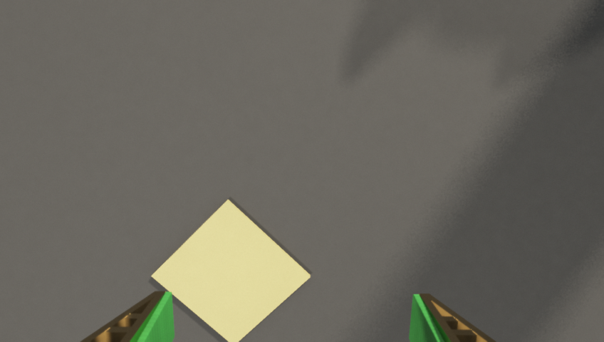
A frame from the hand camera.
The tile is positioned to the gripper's left.
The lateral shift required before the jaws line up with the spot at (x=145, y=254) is 7.8 cm left.
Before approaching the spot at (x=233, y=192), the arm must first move 3.0 cm left and 0.2 cm up.
